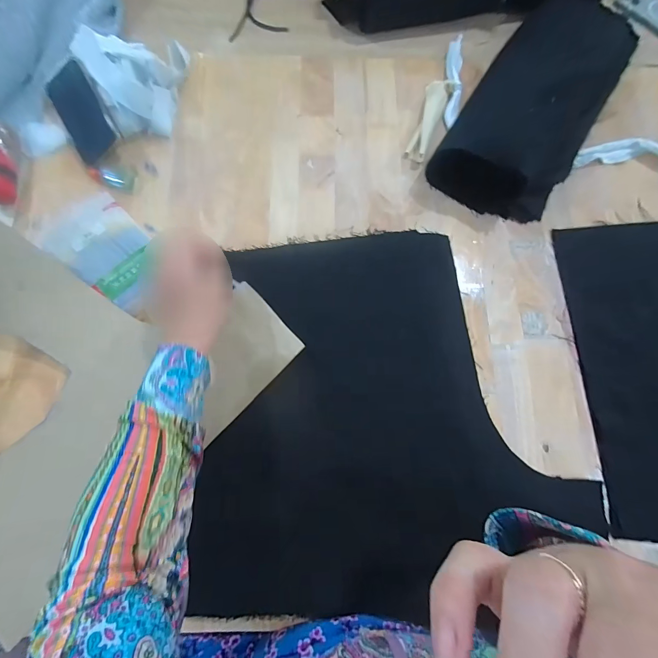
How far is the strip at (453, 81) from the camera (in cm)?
52.9
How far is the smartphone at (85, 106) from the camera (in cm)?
47.2
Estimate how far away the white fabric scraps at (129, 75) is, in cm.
47.9
